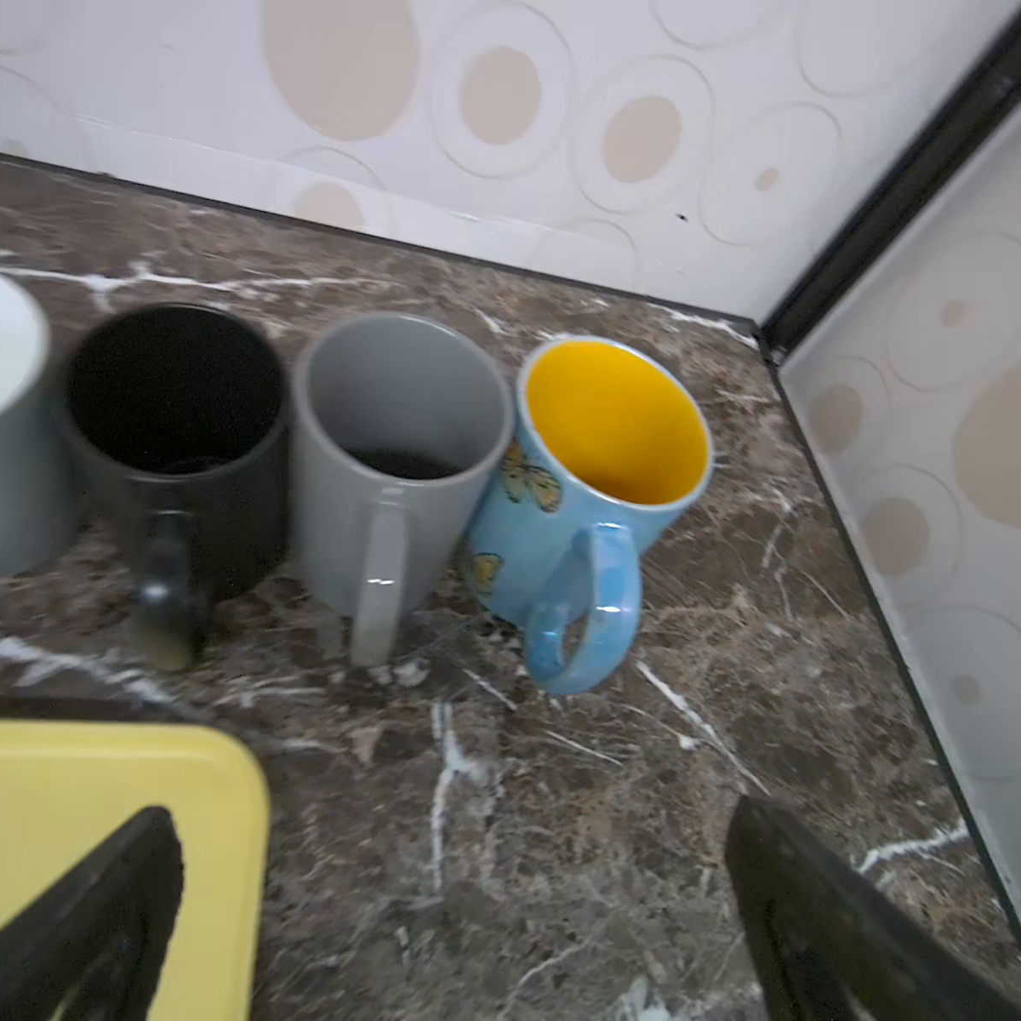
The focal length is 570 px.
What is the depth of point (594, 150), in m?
0.432
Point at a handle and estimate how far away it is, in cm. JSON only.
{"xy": [602, 555], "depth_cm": 20.8}
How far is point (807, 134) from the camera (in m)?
0.423
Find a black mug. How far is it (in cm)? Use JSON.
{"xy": [171, 409], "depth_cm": 25.0}
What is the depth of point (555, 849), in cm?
24.9
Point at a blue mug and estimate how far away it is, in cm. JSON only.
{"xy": [607, 462], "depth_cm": 27.9}
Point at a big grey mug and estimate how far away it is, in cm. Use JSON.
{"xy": [403, 413], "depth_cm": 25.5}
